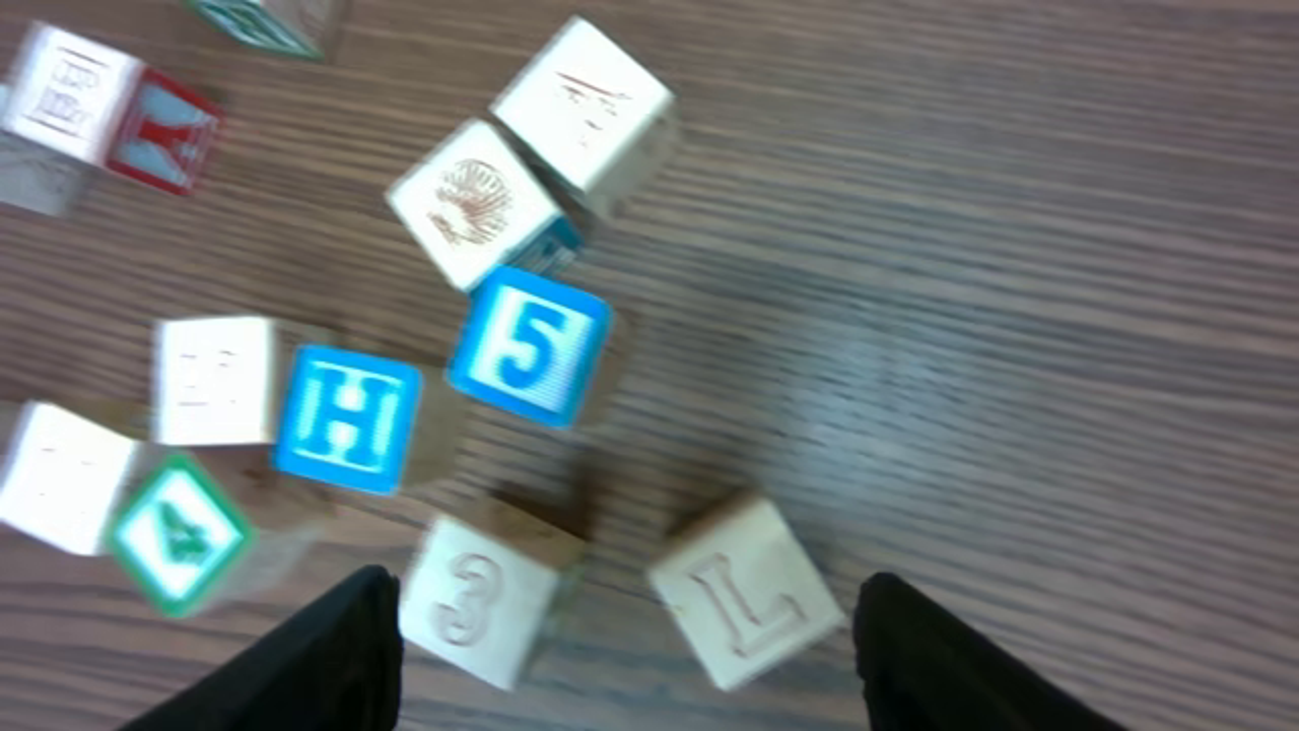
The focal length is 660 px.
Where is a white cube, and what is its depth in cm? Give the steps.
Pixel: (737, 581)
Endpoints: (700, 524), (785, 657)
Apparent span = √((785 − 700)² + (657 − 524)²) = 158 px
Real span ≈ 3.2 cm
Depth = focal length × real span / apparent span = 660 × 3.2 / 158 = 13.4 cm
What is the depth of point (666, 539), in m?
0.17
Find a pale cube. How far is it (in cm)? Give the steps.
Pixel: (589, 108)
Endpoints: (535, 56), (653, 174)
Apparent span = √((653 − 535)² + (174 − 56)²) = 167 px
Real span ≈ 3.9 cm
Depth = focal length × real span / apparent span = 660 × 3.9 / 167 = 15.4 cm
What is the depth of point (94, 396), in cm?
19.6
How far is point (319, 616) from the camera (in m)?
0.07
